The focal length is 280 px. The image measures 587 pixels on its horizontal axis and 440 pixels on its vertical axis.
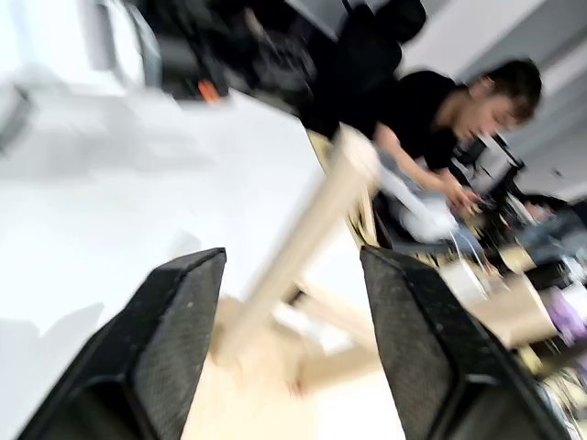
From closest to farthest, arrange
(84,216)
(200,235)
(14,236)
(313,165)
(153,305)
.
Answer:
1. (153,305)
2. (14,236)
3. (84,216)
4. (200,235)
5. (313,165)

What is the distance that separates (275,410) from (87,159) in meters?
0.314

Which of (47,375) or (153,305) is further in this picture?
(47,375)

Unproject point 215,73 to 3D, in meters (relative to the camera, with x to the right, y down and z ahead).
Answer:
(-0.063, -0.131, 0.225)

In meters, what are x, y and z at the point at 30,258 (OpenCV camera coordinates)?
(-0.205, 0.018, 0.215)

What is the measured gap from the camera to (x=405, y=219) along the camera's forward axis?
1.999 feet

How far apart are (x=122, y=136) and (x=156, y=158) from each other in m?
0.042

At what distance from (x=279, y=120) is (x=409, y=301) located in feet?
1.895

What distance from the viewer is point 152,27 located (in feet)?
0.628

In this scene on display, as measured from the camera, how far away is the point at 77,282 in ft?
0.743

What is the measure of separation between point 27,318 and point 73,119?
8.46 inches

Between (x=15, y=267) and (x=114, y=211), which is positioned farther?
(x=114, y=211)

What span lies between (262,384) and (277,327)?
6.1 cm

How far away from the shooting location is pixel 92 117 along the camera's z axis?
31.3 centimetres

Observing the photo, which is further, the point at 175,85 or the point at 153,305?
the point at 175,85

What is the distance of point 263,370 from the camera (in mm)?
280

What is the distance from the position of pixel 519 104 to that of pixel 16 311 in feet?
3.852

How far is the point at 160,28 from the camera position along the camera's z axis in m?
0.195

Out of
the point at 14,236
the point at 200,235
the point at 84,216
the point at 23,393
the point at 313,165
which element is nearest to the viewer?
the point at 23,393

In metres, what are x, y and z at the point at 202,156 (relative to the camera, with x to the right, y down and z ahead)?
(-0.127, -0.110, 0.385)

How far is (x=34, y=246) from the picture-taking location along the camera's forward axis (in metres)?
0.221

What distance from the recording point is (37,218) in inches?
9.12

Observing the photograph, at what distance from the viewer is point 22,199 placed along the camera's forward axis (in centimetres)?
23.2
